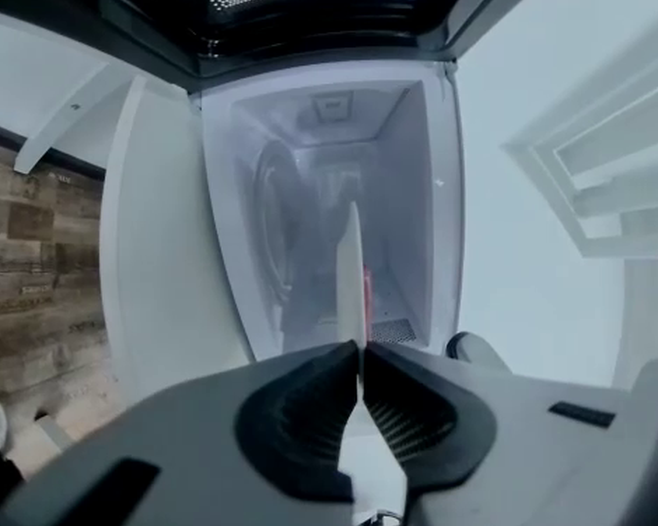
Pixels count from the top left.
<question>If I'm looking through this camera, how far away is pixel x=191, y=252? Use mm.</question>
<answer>About 186 mm.</answer>
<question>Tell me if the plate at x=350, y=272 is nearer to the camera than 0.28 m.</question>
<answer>Yep.</answer>
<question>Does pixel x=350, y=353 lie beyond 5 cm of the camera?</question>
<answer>Yep.</answer>
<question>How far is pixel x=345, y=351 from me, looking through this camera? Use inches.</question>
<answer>About 4.0 in.</answer>
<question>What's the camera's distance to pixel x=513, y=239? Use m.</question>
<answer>About 0.429 m.</answer>
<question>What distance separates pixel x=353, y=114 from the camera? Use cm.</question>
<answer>About 26.7 cm.</answer>
